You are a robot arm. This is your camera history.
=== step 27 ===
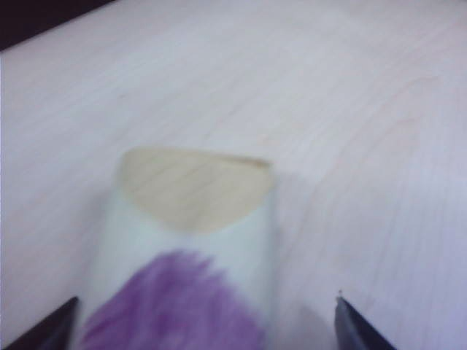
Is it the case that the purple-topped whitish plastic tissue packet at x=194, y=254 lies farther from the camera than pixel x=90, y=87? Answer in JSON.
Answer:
{"value": false}
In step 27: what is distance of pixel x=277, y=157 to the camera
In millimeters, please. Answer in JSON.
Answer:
{"value_mm": 153}
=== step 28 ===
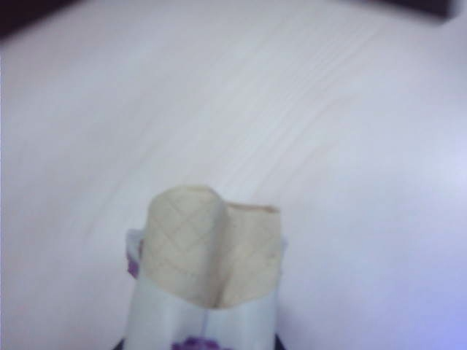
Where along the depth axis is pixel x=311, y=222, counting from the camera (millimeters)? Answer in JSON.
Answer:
{"value_mm": 151}
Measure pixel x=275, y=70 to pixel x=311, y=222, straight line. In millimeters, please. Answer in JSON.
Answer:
{"value_mm": 118}
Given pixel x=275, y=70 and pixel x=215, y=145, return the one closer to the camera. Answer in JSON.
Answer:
{"value": "pixel x=215, y=145"}
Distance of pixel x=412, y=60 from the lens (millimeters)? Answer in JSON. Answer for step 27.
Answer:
{"value_mm": 215}
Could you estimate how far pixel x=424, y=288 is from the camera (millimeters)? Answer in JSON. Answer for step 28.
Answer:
{"value_mm": 136}
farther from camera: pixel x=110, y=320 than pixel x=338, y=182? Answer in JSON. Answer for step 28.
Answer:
{"value": false}
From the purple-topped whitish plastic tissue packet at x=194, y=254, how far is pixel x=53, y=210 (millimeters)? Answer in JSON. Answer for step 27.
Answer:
{"value_mm": 75}
